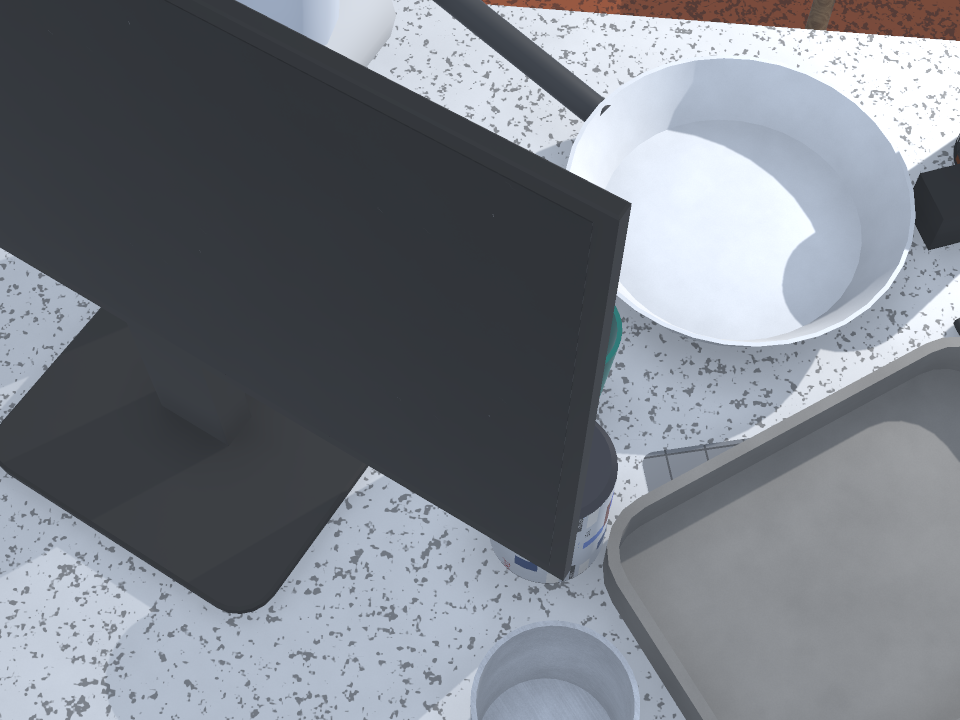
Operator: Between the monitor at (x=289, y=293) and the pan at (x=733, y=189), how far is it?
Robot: About 48.6cm, straight-line.
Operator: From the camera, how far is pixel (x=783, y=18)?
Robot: 223.1cm or so.
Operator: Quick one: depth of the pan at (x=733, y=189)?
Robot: Roughly 106.6cm from the viewpoint.
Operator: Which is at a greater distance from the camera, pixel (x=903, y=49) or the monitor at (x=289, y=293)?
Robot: Pixel (x=903, y=49), I'd say.
